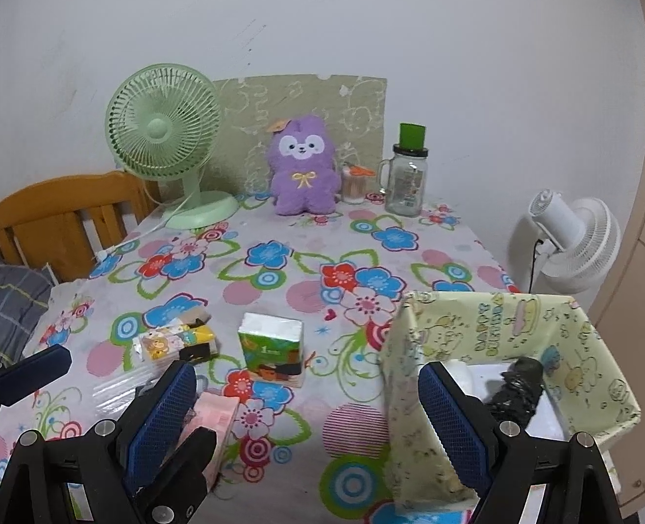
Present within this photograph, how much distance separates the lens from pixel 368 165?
701mm

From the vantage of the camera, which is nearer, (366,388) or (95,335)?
(366,388)

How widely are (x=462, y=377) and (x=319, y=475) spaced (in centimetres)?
13.4

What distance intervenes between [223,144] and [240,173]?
0.283 feet

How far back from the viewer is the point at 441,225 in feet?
1.922

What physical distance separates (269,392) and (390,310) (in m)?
0.181

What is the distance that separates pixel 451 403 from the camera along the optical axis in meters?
0.083

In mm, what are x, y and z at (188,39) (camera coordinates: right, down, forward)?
(-295, -522, 505)

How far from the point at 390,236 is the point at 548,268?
1.681 ft

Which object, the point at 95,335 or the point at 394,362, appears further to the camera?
the point at 95,335

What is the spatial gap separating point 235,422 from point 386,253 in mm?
346

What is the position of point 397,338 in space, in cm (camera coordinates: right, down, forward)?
(6.0, 5.9, 22.8)

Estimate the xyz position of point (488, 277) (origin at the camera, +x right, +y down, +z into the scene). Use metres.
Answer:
(0.268, 0.020, 0.433)

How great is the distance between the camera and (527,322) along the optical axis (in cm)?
24.2

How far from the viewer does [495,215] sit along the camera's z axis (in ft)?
2.526

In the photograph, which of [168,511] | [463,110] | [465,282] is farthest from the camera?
[463,110]

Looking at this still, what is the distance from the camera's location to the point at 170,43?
1.647 feet

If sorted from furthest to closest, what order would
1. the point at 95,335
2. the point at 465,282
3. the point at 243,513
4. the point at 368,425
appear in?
1. the point at 465,282
2. the point at 95,335
3. the point at 368,425
4. the point at 243,513

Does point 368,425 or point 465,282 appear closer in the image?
point 368,425

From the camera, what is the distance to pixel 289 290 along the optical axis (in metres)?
0.397

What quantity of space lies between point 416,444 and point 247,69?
2.360ft

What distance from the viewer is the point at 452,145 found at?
670 mm

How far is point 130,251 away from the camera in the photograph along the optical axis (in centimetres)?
48.6
